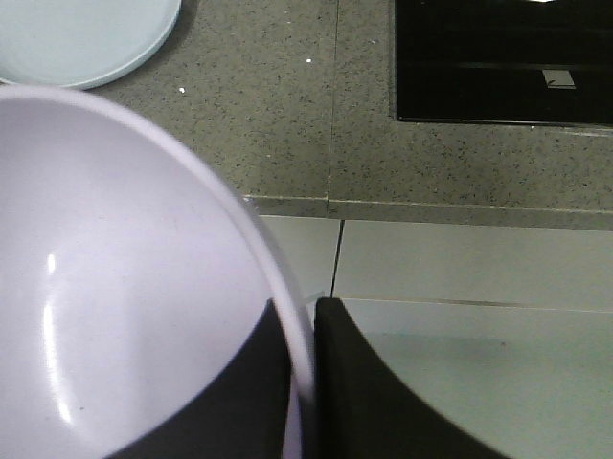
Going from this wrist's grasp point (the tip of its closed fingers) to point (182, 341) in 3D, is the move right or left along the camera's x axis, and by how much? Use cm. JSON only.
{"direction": "left", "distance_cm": 3.7}

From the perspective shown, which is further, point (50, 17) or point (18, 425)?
point (50, 17)

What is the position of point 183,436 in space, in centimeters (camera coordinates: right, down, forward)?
(-1.6, 2.9, 6.2)

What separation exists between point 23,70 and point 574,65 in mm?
534

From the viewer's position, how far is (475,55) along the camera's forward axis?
463 millimetres

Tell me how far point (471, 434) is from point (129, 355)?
1.091 m

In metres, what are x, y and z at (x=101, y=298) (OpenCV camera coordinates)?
(-0.065, 0.027, 0.151)

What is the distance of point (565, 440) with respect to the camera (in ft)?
3.485

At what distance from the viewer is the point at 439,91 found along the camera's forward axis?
0.444m

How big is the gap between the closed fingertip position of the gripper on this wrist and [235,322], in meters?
0.025

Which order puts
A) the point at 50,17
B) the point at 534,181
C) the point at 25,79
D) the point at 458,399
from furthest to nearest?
the point at 458,399 → the point at 50,17 → the point at 25,79 → the point at 534,181

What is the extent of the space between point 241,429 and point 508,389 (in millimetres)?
1179

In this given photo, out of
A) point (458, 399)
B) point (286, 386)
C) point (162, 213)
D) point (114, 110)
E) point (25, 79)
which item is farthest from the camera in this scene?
point (458, 399)

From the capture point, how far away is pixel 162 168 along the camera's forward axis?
0.125 meters

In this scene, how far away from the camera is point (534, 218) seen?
417 mm

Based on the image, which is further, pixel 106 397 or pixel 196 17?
pixel 196 17

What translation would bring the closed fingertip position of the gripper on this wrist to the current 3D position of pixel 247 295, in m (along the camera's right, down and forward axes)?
(-0.016, -0.008, 0.011)

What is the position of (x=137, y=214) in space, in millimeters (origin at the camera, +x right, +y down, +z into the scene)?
(-49, 0, 139)

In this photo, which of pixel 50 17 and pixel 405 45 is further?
pixel 50 17

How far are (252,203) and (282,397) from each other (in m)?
0.352

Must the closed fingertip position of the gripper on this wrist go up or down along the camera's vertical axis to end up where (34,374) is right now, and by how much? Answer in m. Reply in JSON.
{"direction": "down", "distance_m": 0.021}

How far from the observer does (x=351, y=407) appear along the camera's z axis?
72 millimetres

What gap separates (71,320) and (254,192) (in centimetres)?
27.1

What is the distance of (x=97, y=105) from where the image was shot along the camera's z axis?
0.343ft

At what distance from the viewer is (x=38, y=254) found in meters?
0.148

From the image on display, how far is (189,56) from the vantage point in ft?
1.560

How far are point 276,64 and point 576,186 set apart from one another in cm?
29.3
